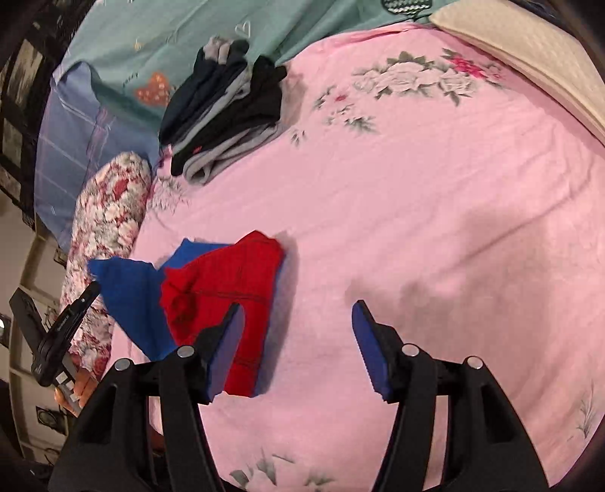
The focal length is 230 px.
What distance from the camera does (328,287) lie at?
208 millimetres

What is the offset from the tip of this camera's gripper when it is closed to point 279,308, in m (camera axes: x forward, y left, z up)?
(0.095, 0.021, -0.025)

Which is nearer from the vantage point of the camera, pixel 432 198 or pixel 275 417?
pixel 275 417

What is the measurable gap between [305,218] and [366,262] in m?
0.094

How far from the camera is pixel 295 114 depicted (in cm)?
37.4

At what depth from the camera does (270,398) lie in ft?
0.587

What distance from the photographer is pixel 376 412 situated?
0.436 ft

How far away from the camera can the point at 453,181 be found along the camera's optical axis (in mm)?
186

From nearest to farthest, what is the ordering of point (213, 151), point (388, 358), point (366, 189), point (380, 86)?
point (388, 358)
point (366, 189)
point (380, 86)
point (213, 151)

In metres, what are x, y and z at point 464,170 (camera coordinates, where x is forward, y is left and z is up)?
(0.182, -0.168, 0.077)

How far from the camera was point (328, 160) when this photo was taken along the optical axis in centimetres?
28.7

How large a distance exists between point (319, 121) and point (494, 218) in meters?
0.289

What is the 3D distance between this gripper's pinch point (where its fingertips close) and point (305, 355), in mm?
82

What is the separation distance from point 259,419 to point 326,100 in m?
0.459

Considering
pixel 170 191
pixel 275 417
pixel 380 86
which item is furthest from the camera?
pixel 170 191

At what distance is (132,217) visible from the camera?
576 millimetres

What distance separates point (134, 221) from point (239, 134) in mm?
477

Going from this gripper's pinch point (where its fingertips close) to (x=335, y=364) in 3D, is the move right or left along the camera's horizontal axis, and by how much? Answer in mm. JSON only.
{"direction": "right", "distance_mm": 28}

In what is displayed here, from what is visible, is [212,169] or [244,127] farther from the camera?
[212,169]

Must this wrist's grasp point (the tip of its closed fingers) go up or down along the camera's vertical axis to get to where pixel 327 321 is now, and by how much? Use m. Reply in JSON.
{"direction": "down", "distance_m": 0.028}

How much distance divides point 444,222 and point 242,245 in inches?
7.75

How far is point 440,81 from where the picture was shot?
0.790 ft

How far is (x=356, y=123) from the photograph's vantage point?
290mm

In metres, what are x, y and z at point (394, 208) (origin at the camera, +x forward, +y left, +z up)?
(0.209, -0.091, 0.037)

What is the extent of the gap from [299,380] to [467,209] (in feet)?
0.698

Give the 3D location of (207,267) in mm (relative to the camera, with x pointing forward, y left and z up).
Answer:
(253, 107, -24)

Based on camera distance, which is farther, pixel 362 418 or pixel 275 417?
pixel 275 417
